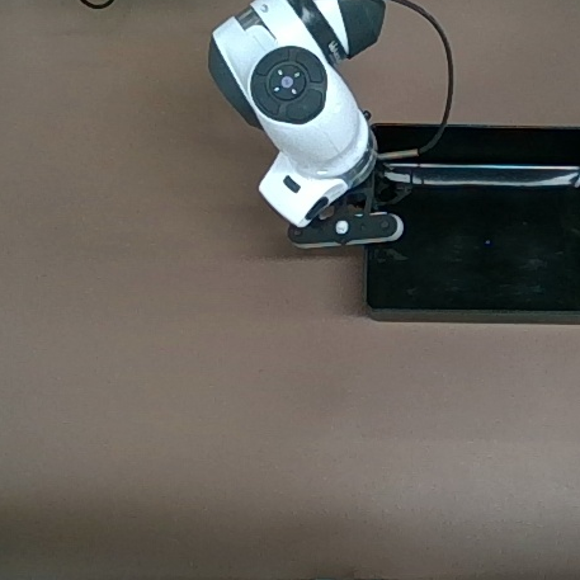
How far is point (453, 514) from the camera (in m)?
0.997
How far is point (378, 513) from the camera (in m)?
0.994
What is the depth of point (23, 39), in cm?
120.4
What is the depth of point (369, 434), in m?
1.023
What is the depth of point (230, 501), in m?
0.998
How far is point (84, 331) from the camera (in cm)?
106.7
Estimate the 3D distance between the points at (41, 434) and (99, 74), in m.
0.503
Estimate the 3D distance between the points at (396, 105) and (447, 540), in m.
0.575
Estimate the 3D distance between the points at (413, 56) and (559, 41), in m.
0.214
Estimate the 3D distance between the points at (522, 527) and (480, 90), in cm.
58.4
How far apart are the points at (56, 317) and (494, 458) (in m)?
0.585
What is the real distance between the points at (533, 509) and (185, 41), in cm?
79.6
